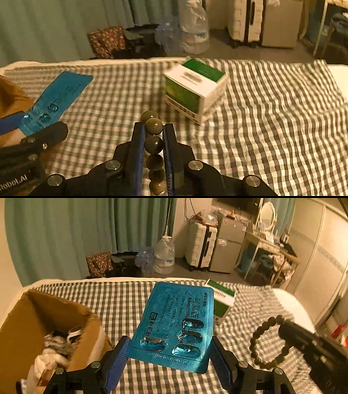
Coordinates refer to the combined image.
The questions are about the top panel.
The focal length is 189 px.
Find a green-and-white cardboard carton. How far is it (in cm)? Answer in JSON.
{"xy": [194, 89], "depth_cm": 29.0}
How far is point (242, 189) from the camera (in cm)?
6.1
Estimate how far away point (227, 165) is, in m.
0.258
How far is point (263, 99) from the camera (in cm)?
33.9
